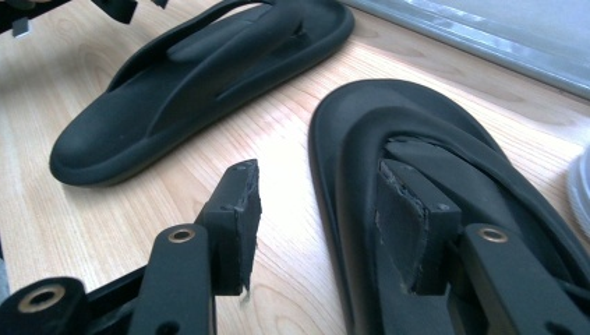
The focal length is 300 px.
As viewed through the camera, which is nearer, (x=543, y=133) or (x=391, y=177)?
(x=391, y=177)

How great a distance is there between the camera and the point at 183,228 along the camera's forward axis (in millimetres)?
70

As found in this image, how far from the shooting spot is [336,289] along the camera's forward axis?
167mm

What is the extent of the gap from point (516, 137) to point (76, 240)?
31.2 cm

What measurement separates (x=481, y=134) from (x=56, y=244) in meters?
0.302

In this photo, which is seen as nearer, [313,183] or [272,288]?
[272,288]

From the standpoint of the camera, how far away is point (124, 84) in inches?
10.37

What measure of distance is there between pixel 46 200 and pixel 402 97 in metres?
0.285

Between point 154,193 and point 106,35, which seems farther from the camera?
point 106,35

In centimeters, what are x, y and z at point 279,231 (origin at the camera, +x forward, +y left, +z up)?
(19.2, 1.0, -4.0)

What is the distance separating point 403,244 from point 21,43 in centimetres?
53.2

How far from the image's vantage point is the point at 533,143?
7.81 inches

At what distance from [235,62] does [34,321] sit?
202 mm

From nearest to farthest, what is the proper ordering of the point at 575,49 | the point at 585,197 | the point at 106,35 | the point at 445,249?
the point at 445,249
the point at 585,197
the point at 575,49
the point at 106,35

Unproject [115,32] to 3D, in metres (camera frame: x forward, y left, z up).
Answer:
(0.373, 0.224, 0.168)

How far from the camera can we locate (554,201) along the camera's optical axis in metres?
0.175

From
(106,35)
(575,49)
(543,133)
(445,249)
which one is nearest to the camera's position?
(445,249)

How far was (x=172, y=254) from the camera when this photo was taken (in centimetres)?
6.2

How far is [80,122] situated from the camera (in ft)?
0.796

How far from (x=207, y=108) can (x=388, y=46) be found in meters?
0.172

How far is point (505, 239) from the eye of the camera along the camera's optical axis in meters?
0.065

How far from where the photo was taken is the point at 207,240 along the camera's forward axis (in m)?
0.067

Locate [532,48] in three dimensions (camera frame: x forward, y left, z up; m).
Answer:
(0.240, -0.189, 0.095)
